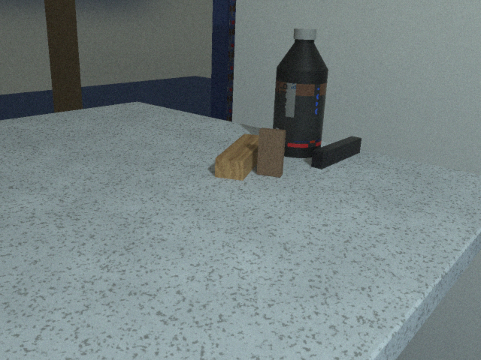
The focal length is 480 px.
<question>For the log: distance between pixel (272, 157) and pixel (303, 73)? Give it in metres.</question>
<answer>~0.13 m</answer>
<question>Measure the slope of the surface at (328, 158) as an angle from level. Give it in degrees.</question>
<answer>~90°</answer>
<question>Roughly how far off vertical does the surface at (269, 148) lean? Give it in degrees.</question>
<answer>~0°</answer>
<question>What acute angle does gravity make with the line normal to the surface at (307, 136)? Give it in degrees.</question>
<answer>~90°</answer>
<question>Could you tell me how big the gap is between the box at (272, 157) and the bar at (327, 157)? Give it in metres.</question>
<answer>~0.05 m</answer>
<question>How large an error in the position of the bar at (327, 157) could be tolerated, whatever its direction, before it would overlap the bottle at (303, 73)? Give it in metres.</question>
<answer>~0.02 m</answer>
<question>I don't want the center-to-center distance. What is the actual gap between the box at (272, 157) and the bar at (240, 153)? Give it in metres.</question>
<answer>~0.01 m</answer>
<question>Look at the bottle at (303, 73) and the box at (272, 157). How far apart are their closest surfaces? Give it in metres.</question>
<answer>~0.08 m</answer>
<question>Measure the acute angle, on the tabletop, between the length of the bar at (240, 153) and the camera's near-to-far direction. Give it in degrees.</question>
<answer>~15°</answer>
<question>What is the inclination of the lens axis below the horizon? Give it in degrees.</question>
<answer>~19°</answer>
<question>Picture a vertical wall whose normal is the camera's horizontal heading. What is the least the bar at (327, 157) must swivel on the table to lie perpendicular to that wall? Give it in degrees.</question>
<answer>~38°</answer>
